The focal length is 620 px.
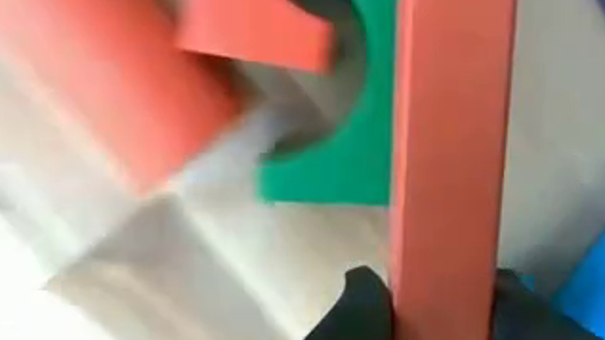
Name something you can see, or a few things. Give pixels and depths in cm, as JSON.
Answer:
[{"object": "red cylinder", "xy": [77, 23], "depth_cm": 12.9}, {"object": "green arch", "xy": [378, 58], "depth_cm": 12.6}, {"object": "long red bar", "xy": [453, 75], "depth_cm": 8.2}]

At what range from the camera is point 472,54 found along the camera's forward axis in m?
0.082

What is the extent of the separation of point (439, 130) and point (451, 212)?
0.012 metres

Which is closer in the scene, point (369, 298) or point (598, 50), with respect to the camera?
point (369, 298)

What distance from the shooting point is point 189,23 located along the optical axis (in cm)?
12.7

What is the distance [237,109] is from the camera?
0.139 m

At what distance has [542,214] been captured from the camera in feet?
0.520

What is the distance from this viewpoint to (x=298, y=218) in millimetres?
161

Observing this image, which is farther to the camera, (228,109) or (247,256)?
(247,256)

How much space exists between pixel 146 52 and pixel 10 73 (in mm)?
48

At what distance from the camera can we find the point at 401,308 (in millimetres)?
88

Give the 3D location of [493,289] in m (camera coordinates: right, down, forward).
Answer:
(0.028, 0.017, 0.087)

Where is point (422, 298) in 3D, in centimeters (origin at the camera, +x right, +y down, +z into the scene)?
(1.7, 1.9, 8.7)

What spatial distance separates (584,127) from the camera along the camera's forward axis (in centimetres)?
15.5

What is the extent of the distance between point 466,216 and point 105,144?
0.084 meters

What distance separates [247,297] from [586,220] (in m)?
0.093

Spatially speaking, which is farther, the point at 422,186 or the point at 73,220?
the point at 73,220

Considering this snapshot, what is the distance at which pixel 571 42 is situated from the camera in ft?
0.498
